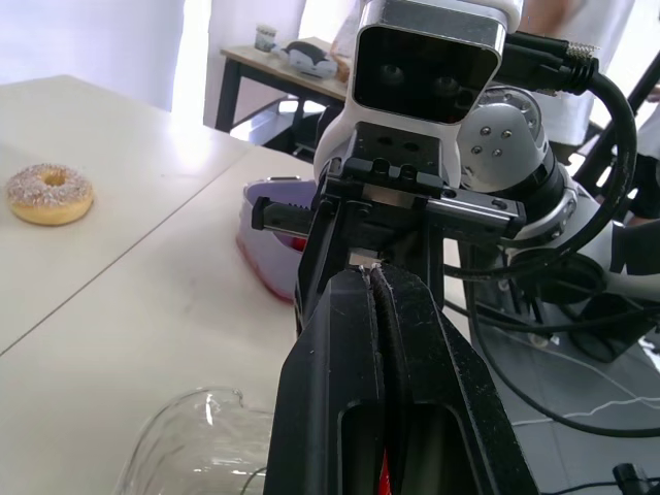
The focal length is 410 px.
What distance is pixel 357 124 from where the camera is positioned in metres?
0.15

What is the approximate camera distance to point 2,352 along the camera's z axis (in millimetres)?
294

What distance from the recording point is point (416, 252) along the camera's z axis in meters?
0.15

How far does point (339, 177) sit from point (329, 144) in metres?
0.03

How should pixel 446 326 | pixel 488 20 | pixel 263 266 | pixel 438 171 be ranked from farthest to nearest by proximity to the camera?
pixel 263 266 > pixel 438 171 > pixel 488 20 > pixel 446 326

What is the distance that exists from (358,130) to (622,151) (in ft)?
0.31

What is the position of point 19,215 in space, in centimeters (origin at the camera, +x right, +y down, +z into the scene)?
(-31.0, -3.2, 39.8)

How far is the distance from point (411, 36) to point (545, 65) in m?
0.04

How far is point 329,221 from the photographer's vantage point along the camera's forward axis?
0.484 ft

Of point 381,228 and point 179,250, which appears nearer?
point 381,228

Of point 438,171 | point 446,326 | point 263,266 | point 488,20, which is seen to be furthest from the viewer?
point 263,266

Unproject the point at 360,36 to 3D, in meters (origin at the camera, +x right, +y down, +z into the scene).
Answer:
(0.009, -0.062, 0.118)

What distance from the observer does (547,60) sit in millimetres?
121

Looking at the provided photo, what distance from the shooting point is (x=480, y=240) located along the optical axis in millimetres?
149

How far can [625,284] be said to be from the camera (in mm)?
281

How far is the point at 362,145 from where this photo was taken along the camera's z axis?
143 millimetres

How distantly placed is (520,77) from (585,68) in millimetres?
18

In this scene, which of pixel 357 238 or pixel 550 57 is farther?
pixel 357 238

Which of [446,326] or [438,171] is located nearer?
[446,326]

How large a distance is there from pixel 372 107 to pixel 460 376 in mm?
112

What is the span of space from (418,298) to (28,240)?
44.1 cm

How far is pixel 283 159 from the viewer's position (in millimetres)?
732

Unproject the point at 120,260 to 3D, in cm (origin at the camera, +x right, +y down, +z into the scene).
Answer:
(-21.2, 1.3, 40.4)
